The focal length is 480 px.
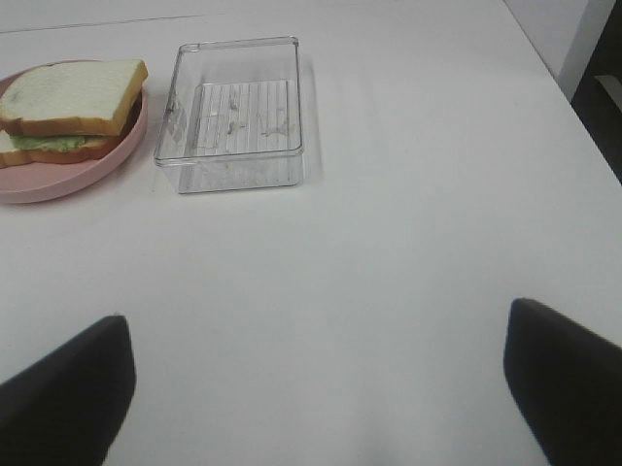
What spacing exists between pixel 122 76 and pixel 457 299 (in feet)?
1.309

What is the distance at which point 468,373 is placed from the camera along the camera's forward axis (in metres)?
0.344

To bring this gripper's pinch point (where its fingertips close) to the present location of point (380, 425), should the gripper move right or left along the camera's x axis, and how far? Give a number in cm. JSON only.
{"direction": "right", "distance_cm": 4.6}

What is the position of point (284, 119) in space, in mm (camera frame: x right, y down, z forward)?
(-29, -105, 531)

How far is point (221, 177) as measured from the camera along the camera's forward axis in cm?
45.3

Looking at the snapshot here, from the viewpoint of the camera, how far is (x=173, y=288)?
0.401m

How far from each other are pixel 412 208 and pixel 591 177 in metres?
0.168

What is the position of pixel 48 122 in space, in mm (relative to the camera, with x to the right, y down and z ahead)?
(-252, -89, 470)

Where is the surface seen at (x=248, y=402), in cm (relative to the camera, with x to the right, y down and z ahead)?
(-4.4, 13.0, 34.0)

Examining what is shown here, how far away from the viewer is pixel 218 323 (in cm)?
37.9

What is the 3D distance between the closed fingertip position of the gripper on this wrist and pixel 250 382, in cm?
24.9

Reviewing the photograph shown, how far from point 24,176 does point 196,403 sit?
30.2 centimetres

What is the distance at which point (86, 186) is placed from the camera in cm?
46.9

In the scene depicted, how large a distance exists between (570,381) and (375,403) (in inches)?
10.17

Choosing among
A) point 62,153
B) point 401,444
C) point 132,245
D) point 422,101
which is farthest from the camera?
point 422,101

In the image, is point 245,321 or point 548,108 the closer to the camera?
point 245,321

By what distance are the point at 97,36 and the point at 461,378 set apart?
0.618 metres

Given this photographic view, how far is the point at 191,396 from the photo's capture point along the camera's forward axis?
345 mm

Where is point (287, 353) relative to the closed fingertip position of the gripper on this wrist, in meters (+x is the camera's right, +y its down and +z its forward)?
(-0.018, 0.071, 0.240)

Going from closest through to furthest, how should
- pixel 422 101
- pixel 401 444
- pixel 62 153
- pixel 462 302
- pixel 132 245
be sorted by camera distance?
pixel 401 444 < pixel 462 302 < pixel 132 245 < pixel 62 153 < pixel 422 101

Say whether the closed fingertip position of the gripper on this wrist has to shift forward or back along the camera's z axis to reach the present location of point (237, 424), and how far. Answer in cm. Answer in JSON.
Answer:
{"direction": "forward", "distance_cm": 21.0}

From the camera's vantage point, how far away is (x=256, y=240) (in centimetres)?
42.8

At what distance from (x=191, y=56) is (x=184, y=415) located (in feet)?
1.269

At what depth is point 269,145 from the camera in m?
0.506

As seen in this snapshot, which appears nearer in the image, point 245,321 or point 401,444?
point 401,444

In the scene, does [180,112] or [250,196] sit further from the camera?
[180,112]

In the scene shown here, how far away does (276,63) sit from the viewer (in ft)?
1.869
